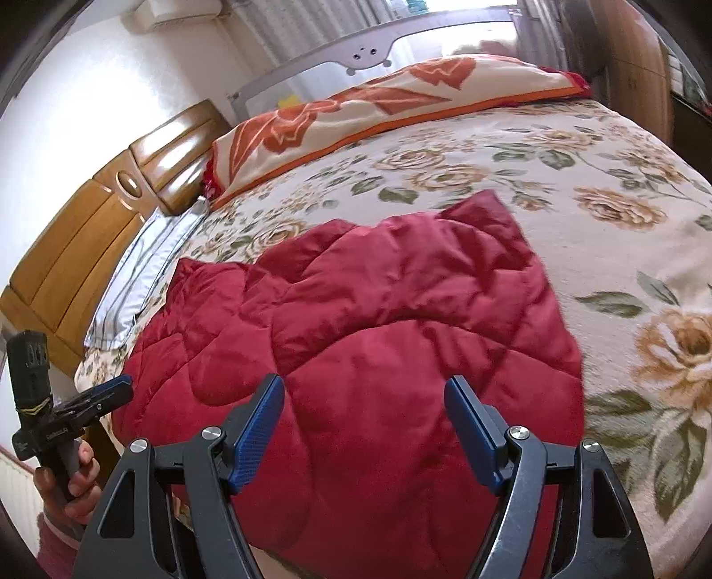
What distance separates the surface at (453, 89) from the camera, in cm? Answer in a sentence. The surface at (453, 89) is at a depth of 64.0 cm.
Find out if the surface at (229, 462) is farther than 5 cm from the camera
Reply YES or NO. YES.
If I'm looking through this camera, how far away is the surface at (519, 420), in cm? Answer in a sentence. Looking through the camera, the surface at (519, 420) is about 10.8 cm away.
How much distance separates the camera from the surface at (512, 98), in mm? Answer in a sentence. Looking through the camera, the surface at (512, 98) is about 580 mm away.
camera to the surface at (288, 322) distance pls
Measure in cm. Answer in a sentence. In camera coordinates, the surface at (288, 322) has a depth of 20.3 cm.
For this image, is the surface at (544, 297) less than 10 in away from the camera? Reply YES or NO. YES.
